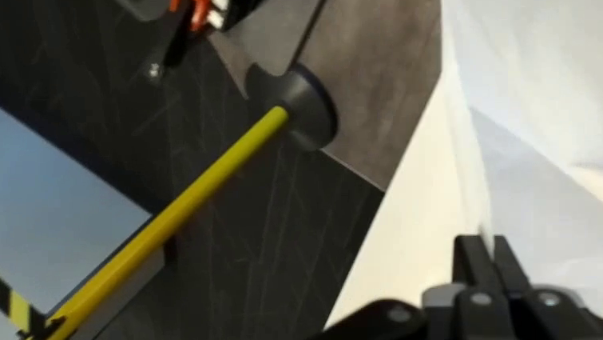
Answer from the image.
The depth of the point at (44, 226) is 3.1 m.
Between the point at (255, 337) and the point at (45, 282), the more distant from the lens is the point at (255, 337).
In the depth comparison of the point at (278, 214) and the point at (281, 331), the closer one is the point at (278, 214).
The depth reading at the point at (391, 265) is 0.6 m.
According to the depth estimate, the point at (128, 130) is 3.0 m from the camera.
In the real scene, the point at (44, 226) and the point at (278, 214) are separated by 1.3 m, point to point.
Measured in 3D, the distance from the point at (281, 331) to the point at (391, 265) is 3.2 m.
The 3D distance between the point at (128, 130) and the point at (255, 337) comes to 1.8 m.
